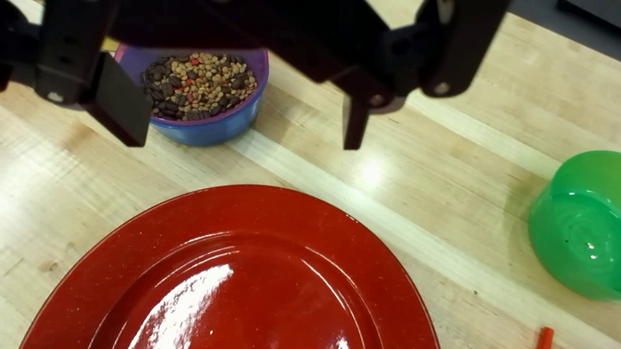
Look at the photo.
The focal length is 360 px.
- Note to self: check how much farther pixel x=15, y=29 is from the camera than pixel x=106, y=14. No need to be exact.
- 4 cm
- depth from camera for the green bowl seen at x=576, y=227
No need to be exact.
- 30 cm
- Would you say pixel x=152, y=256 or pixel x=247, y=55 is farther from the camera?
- pixel x=247, y=55
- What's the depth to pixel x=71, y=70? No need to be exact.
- 9 cm
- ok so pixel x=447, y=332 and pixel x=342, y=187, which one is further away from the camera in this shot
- pixel x=342, y=187
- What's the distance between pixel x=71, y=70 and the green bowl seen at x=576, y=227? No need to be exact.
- 36 cm
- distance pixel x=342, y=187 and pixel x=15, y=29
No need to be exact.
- 23 cm
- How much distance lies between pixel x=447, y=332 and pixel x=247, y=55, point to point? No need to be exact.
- 28 cm
